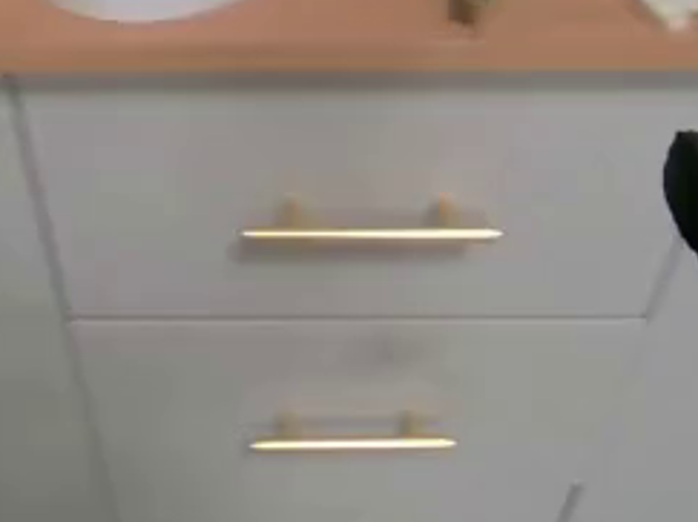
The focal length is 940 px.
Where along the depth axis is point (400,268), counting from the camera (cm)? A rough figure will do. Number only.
58
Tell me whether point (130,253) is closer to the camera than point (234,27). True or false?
false
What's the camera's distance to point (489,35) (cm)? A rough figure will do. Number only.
44
